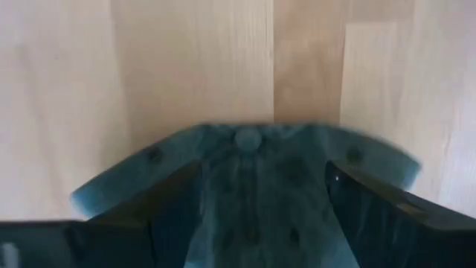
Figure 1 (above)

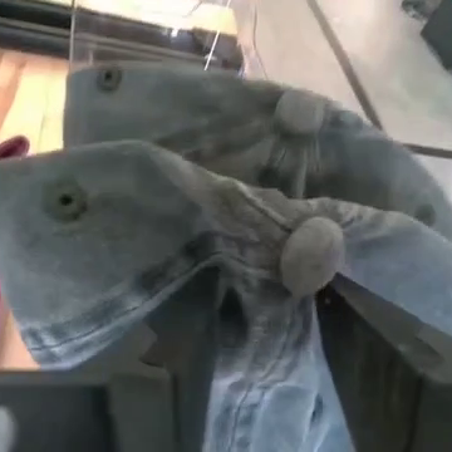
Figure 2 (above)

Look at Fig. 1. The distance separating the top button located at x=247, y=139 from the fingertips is 3 cm.
